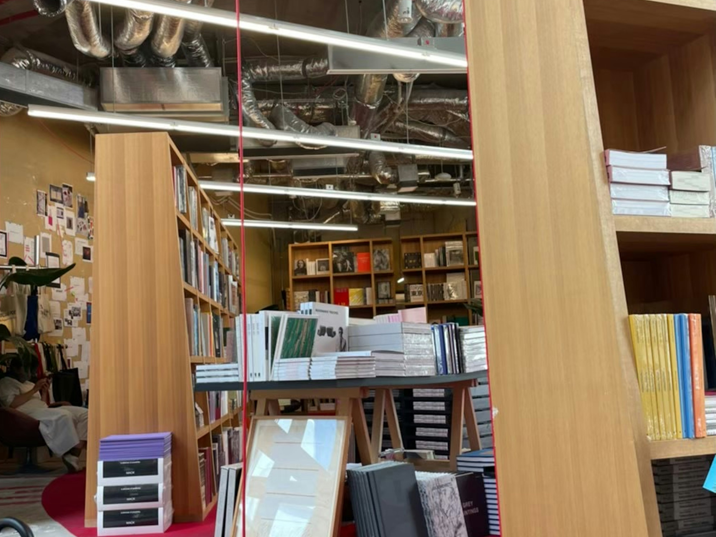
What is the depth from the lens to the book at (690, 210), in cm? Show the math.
Edges: (670, 210), (710, 211)
Actual size across the line of sight: about 11.1 cm
Size in pixels = sqrt((710 - 670)^2 + (211 - 210)^2) = 40 px
Focal length: about 760 px
Depth = focal length * actual size / size in pixels = 760 * 11.1 / 40 = 210.9 cm
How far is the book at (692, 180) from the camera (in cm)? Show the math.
Edges: (669, 180), (710, 182)
Actual size across the line of sight: about 11.0 cm
Size in pixels = sqrt((710 - 669)^2 + (182 - 180)^2) = 41 px
Depth = focal length * actual size / size in pixels = 760 * 11.0 / 41 = 203.9 cm
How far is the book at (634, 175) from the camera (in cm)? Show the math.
Edges: (607, 174), (669, 178)
Actual size across the line of sight: about 16.3 cm
Size in pixels = sqrt((669 - 607)^2 + (178 - 174)^2) = 62 px
Depth = focal length * actual size / size in pixels = 760 * 16.3 / 62 = 199.8 cm
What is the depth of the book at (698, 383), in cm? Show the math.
Edges: (694, 313), (702, 438)
Actual size across the line of sight: about 31.8 cm
Size in pixels = sqrt((702 - 694)^2 + (438 - 313)^2) = 125 px
Depth = focal length * actual size / size in pixels = 760 * 31.8 / 125 = 193.3 cm
